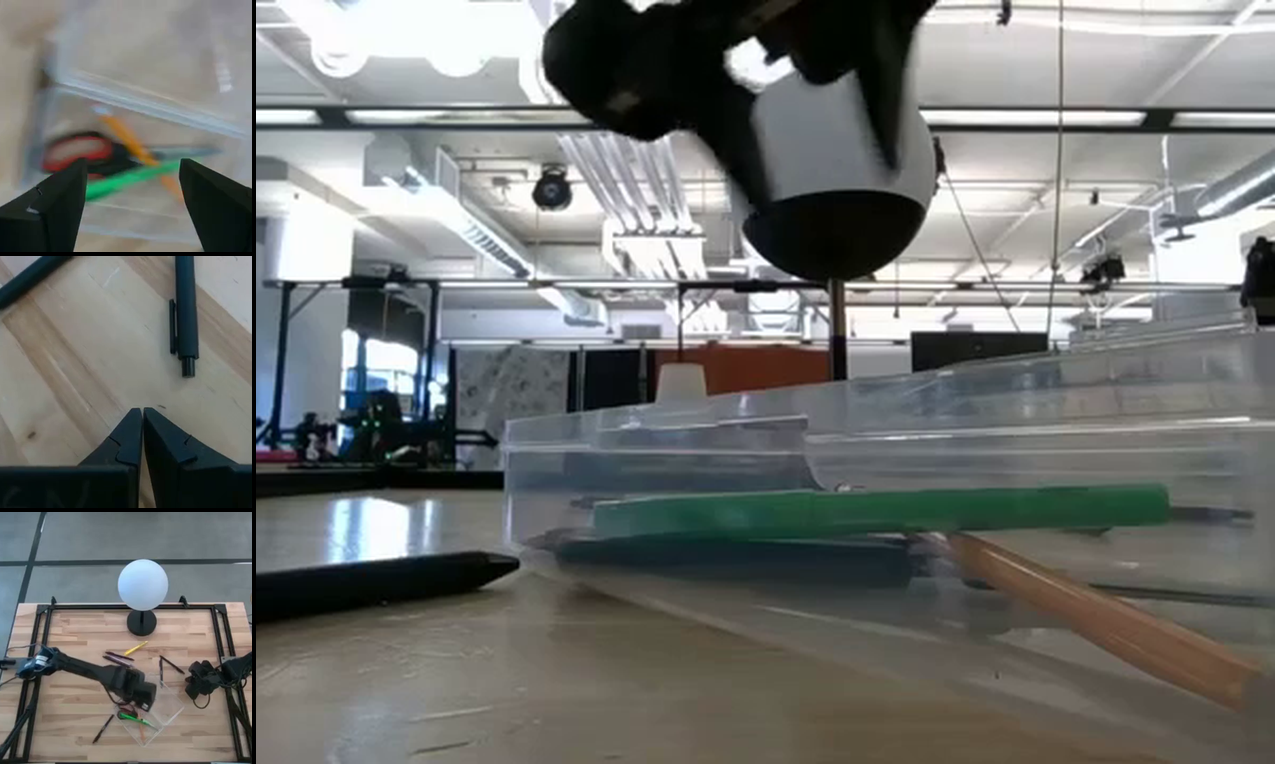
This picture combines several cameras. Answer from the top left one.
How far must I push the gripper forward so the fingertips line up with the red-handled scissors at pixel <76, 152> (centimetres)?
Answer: About 11.3 centimetres
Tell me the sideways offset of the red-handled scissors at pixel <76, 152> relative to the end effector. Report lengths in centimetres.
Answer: Left 4.8 centimetres
